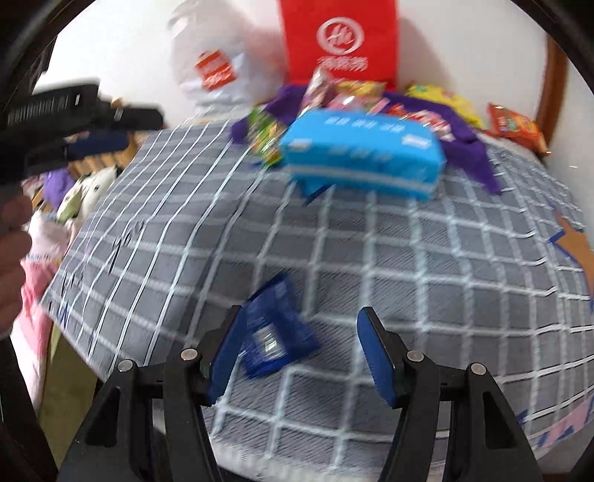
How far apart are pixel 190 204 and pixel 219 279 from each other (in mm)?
118

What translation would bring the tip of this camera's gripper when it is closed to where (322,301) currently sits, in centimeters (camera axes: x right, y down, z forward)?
(1.4, -0.1, 3.4)

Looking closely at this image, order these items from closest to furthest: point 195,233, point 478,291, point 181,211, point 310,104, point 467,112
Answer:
point 478,291 → point 195,233 → point 181,211 → point 310,104 → point 467,112

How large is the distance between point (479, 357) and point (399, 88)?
57.9cm

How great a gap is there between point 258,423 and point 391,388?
110 millimetres

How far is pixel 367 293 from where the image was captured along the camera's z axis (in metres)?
0.161

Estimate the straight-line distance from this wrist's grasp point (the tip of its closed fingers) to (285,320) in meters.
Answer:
0.022

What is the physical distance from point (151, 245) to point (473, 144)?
439 mm

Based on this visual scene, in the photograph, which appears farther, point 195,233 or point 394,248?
point 195,233

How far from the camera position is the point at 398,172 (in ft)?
0.634

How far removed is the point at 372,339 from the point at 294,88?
18.89 inches

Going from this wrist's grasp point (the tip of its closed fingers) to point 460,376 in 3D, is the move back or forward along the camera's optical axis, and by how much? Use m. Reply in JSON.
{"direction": "back", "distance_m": 0.072}

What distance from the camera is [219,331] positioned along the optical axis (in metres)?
0.089

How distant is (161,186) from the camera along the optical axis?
28.3 centimetres

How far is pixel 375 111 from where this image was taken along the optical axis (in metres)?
0.252

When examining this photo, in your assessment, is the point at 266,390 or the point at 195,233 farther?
the point at 195,233

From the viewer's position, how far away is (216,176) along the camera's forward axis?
27.2cm

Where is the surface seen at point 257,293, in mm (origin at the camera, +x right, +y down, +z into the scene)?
(-34, 31, 171)

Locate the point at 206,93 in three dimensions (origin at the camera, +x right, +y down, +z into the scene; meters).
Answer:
(-0.222, -0.372, 0.404)

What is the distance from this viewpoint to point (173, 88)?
0.536 metres

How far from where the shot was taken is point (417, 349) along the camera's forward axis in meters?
0.134

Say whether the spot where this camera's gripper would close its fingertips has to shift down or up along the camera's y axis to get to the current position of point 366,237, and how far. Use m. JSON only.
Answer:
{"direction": "up", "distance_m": 0.049}

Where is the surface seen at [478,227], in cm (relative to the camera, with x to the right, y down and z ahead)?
(18.3, -2.6, 18.5)

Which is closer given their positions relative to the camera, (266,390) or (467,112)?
(266,390)

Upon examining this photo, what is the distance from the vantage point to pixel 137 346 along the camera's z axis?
0.155 m

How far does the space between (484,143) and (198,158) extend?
43.3 cm

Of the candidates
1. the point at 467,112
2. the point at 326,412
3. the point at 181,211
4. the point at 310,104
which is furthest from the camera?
the point at 467,112
